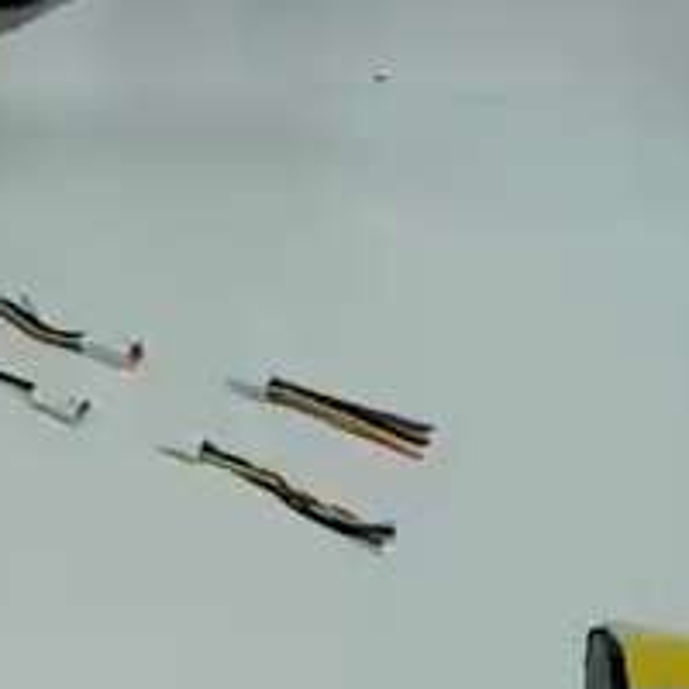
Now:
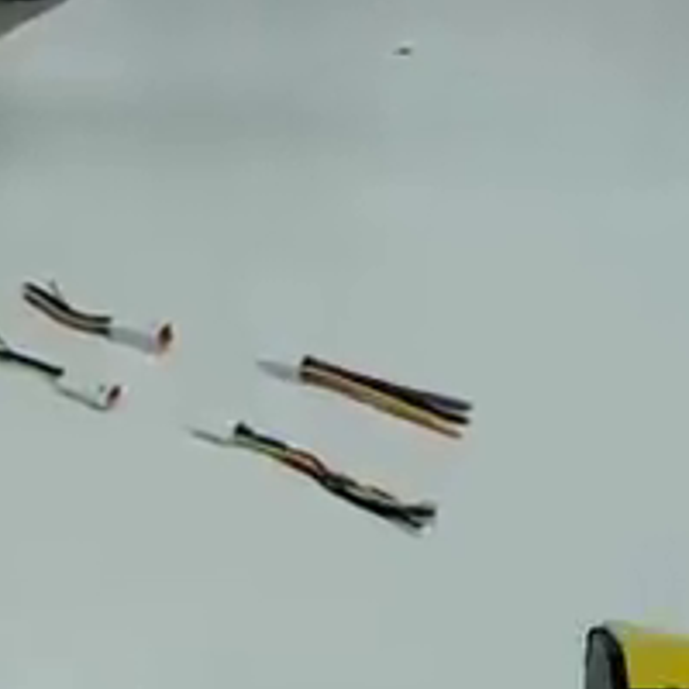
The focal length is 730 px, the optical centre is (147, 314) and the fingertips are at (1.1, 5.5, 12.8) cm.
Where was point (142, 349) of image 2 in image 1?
[113, 365]
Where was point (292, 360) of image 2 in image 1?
[260, 380]
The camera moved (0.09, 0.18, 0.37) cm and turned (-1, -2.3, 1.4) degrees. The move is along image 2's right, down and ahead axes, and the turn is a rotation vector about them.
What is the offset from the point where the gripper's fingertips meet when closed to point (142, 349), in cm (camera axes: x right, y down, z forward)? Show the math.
Match in image 1: (113, 365)
Lens distortion: small
Corrected for the turn = (113, 365) rotated by (1, 2.3, -1.4) degrees = (143, 353)
Disparity in y = 353 - 349 = 4 px, too small to triangulate
Depth by eye ≈ 30.6 cm
Right of the camera = (x - centre x) * depth / focal length = (142 - 147) * 30.6 / 730 = -0.2 cm
Down from the camera = (y - centre y) * depth / focal length = (349 - 314) * 30.6 / 730 = 1.5 cm
Offset = (right, down, depth) - fingertips = (-0.2, 1.5, 30.6) - (1.1, 5.5, 12.8) = (-1.3, -4.0, 17.8) cm
Between the fingers? no
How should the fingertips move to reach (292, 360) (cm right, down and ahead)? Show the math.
Match in image 1: (260, 380)
Lens distortion: small
Corrected for the turn = (260, 380) rotated by (1, 2.3, -1.4) degrees = (291, 364)
Disparity in y = 364 - 360 = 4 px, too small to triangulate
Depth by eye ≈ 28.3 cm
Right of the camera = (x - centre x) * depth / focal length = (292 - 147) * 28.3 / 730 = 5.6 cm
Down from the camera = (y - centre y) * depth / focal length = (360 - 314) * 28.3 / 730 = 1.8 cm
Offset = (right, down, depth) - fingertips = (5.6, 1.8, 28.3) - (1.1, 5.5, 12.8) = (4.5, -3.7, 15.5) cm
Between the fingers? no
